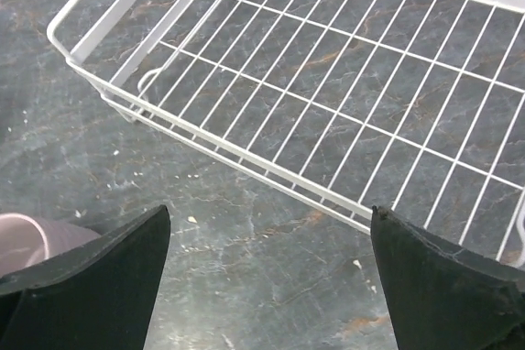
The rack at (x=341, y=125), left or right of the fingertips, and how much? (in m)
Should be 0.072 m right.

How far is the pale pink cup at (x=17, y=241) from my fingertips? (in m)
About 0.289 m straight-line.

